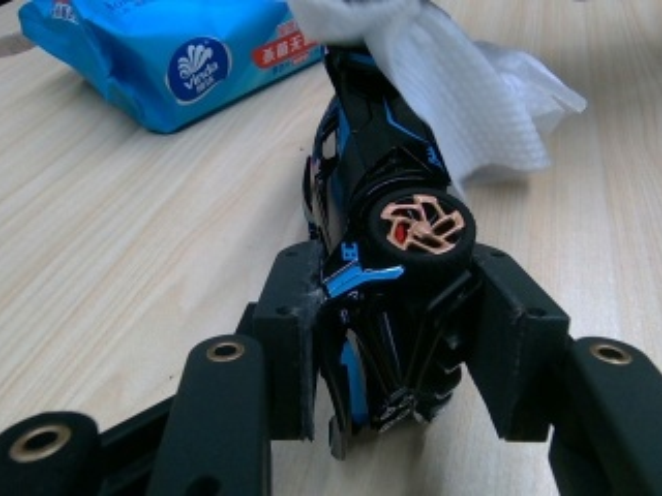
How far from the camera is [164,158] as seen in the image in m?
0.228

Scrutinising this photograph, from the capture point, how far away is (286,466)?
123 mm

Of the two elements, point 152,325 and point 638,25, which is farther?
point 638,25

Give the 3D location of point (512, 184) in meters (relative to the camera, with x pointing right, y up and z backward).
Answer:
(0.079, 0.027, -0.191)

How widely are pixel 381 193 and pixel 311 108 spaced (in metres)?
0.172

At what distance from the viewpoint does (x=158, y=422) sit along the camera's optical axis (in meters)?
0.066

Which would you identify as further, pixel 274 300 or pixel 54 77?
pixel 54 77

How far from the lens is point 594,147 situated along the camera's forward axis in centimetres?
20.3

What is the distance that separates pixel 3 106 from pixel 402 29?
0.277 metres

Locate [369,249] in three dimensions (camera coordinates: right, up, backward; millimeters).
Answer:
(7, 0, -78)

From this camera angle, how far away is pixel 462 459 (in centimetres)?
11.9

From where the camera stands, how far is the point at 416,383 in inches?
3.18

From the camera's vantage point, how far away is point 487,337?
78mm

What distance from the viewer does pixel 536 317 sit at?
68 mm

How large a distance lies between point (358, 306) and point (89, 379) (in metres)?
0.112

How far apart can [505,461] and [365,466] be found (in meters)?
0.038

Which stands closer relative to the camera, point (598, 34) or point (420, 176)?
point (420, 176)

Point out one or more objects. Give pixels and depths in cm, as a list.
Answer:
- wipes pack (168, 52): 21.4 cm
